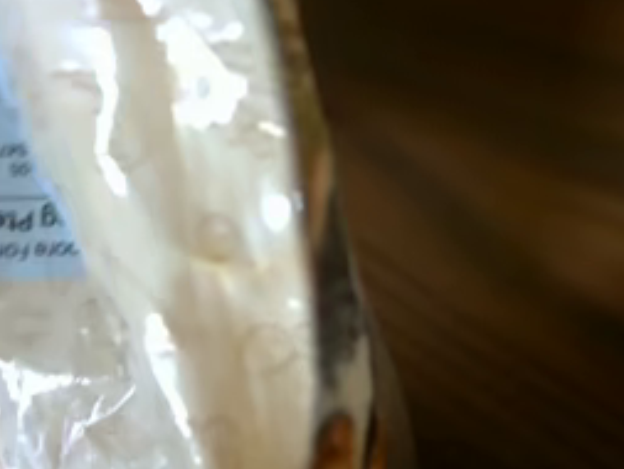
How far away from the viewer does the surface at (531, 8) sit?
1) 7.1 centimeters 2) 10.4 centimeters
1)

How far away from the viewer does the surface at (484, 171) sit?
1) 0.9 centimeters 2) 1.8 centimeters 3) 8.2 centimeters 4) 3.9 centimeters
3)

How far away from the viewer does the surface at (450, 193) sit?
1) 8.6 centimeters 2) 6.0 centimeters 3) 12.3 centimeters
1)

How far away from the viewer does the surface at (489, 16) sit?
1) 4.3 centimeters 2) 12.6 centimeters 3) 7.4 centimeters
3)

How far away from the viewer does the surface at (496, 336) sit?
1) 9.0 centimeters 2) 13.6 centimeters
1)

